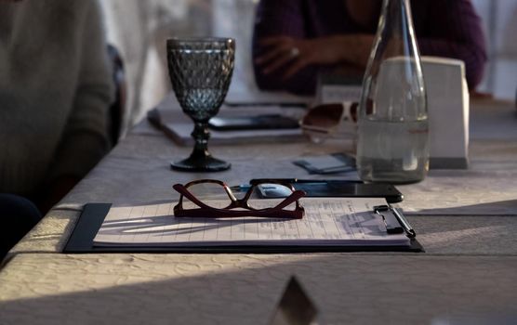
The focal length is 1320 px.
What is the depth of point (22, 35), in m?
2.059
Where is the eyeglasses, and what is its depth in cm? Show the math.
Pixel: (239, 203)
Edge pixels: (178, 201), (298, 202)
Apparent span = sqrt((298 - 178)^2 + (202 - 201)^2) = 120 px
Real span: about 12.1 cm
Distance from the camera = focal length * real span / apparent span = 1320 * 12.1 / 120 = 133.1 cm
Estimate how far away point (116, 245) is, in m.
1.249
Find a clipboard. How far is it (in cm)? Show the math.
Pixel: (102, 209)
Edge pixels: (72, 234), (423, 251)
Apparent span = sqrt((423 - 72)^2 + (251 - 234)^2) = 351 px
Real span: about 34.7 cm
Distance from the camera = focal length * real span / apparent span = 1320 * 34.7 / 351 = 130.5 cm
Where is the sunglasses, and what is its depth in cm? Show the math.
Pixel: (330, 121)
Edge pixels: (301, 127), (356, 115)
Apparent span = sqrt((356 - 301)^2 + (127 - 115)^2) = 56 px
Real span: about 7.9 cm
Distance from the camera = focal length * real span / apparent span = 1320 * 7.9 / 56 = 186.2 cm
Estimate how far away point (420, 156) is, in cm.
154.7
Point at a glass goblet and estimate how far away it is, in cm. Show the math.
Pixel: (201, 91)
Edge pixels: (200, 171), (201, 38)
Apparent span = sqrt((201 - 200)^2 + (171 - 38)^2) = 133 px
Real span: about 16.5 cm
Distance from the camera = focal length * real span / apparent span = 1320 * 16.5 / 133 = 163.8 cm
